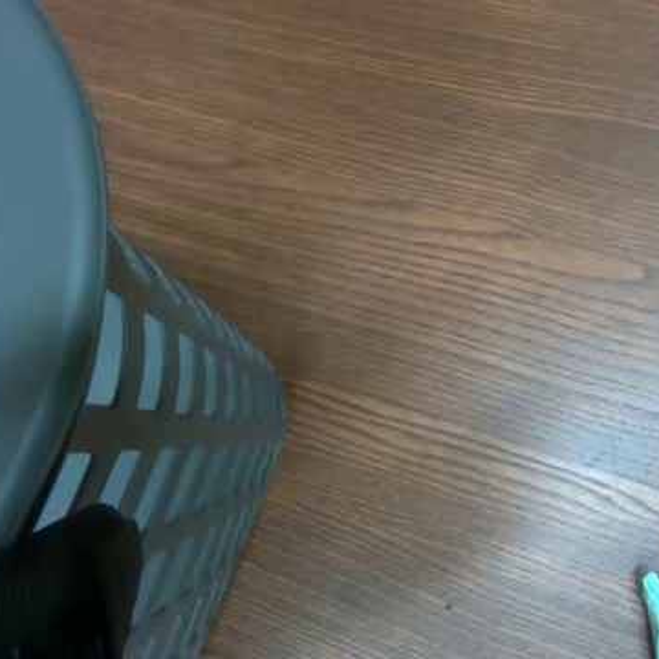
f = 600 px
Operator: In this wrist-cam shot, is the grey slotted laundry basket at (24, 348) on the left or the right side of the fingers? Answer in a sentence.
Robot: In this image, the grey slotted laundry basket at (24, 348) sits on the gripper's left.
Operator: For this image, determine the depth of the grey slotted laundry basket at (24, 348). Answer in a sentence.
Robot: From the look of it, the grey slotted laundry basket at (24, 348) is 83 millimetres from the camera.
